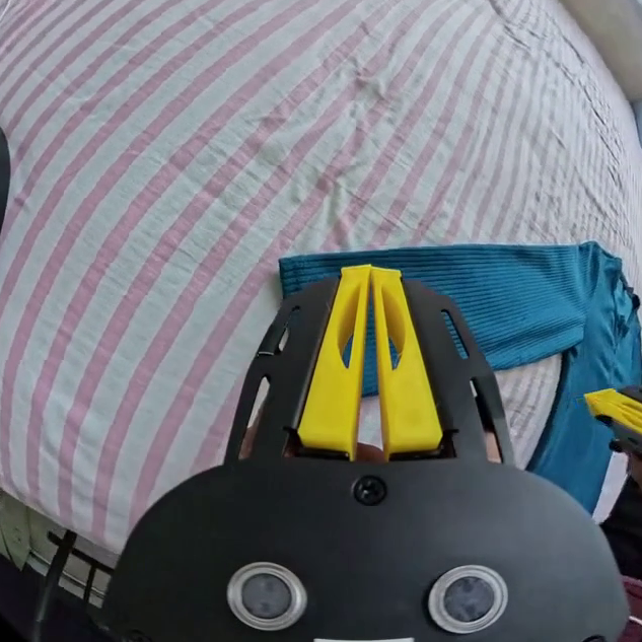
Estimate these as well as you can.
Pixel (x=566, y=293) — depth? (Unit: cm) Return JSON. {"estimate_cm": 33.9}
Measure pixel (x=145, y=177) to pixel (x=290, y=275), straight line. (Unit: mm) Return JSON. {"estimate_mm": 133}
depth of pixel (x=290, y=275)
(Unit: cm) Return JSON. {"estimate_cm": 21.6}
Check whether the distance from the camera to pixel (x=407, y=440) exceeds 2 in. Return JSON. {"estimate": true}
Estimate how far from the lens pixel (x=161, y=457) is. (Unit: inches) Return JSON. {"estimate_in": 7.8}
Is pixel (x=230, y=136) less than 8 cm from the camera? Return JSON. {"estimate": false}
